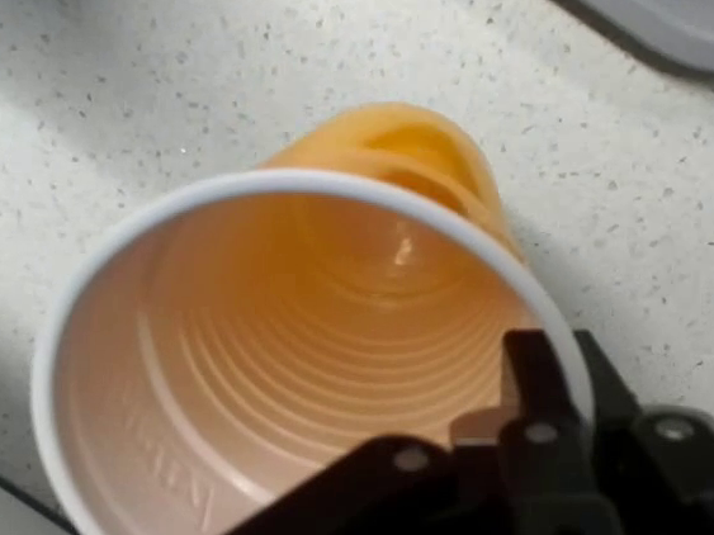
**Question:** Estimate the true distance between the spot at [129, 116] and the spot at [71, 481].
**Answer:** Straight line: 210 mm.

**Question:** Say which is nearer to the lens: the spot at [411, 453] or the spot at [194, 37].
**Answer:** Pretty sure it's the spot at [411, 453].

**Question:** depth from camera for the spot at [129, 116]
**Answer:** It's roughly 347 mm from the lens.

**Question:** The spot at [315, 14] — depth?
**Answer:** 318 mm or so.

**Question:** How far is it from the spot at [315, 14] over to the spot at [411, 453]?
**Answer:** 228 mm

